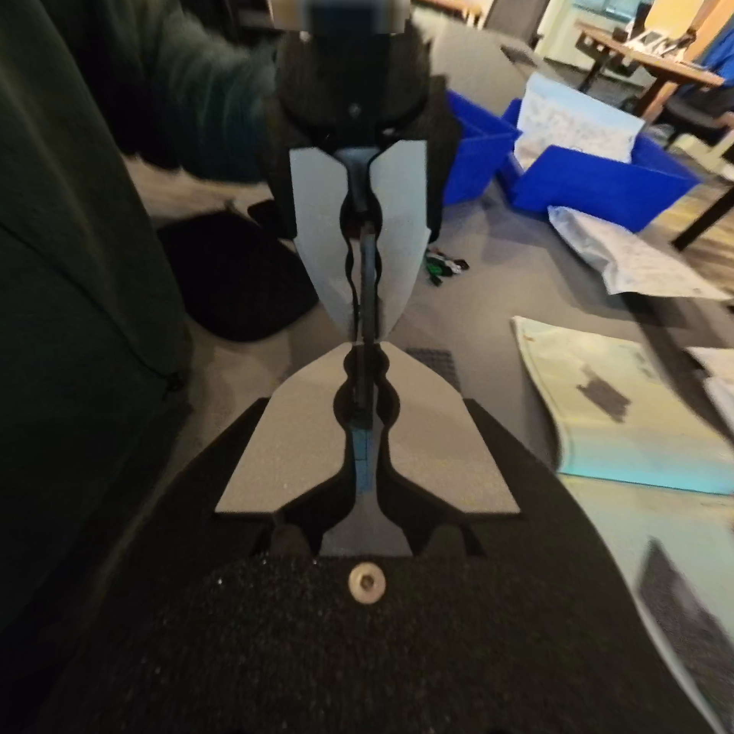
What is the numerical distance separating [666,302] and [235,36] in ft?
4.15

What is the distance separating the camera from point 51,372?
5.89 inches

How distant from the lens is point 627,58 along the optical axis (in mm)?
2270

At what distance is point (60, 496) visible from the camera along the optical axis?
15.4cm

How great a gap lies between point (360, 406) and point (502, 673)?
3.73 inches

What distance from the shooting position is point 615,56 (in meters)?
2.37

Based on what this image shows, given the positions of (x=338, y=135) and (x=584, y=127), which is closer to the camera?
(x=338, y=135)

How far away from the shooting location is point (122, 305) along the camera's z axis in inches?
7.29

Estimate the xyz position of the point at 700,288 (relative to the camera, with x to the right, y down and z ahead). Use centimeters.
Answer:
(48.3, -11.3, 44.5)

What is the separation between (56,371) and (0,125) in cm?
10.8

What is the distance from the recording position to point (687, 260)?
225.5cm

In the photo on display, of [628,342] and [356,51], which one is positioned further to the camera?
[628,342]

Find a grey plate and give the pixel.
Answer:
[432, 365]

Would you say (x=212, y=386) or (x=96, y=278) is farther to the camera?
(x=212, y=386)

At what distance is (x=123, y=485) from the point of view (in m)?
0.20

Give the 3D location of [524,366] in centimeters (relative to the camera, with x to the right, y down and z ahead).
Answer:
(17.1, 0.0, 33.5)

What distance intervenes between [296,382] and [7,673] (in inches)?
8.47

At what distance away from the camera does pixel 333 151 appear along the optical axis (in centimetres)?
15.3
